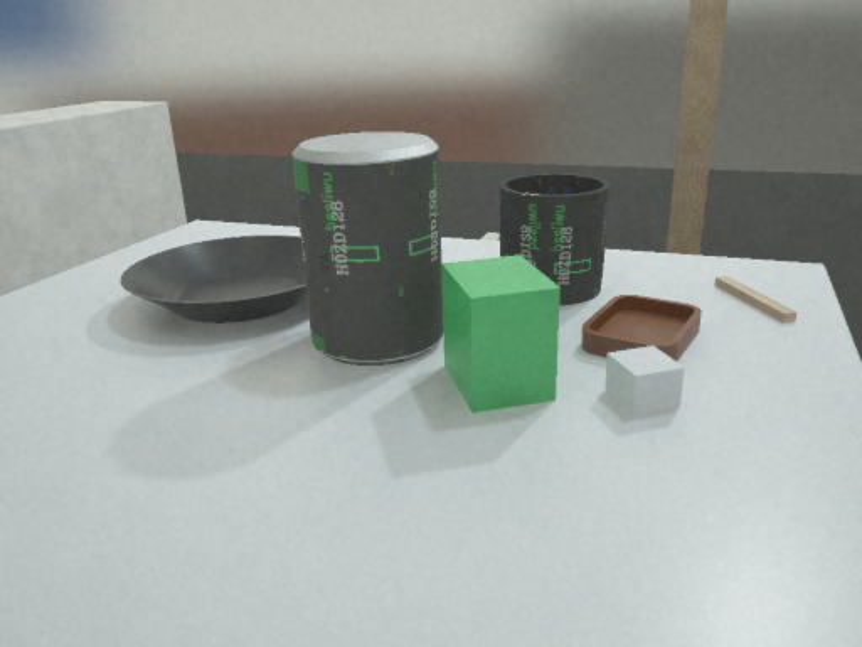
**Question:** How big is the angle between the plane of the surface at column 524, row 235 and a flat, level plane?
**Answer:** Approximately 89°.

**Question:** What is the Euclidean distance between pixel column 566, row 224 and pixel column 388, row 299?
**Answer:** Approximately 130 mm.

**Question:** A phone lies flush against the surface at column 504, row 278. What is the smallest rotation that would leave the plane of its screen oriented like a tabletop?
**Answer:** Approximately 0°.

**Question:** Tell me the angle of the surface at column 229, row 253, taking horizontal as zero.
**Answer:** Approximately 38°.

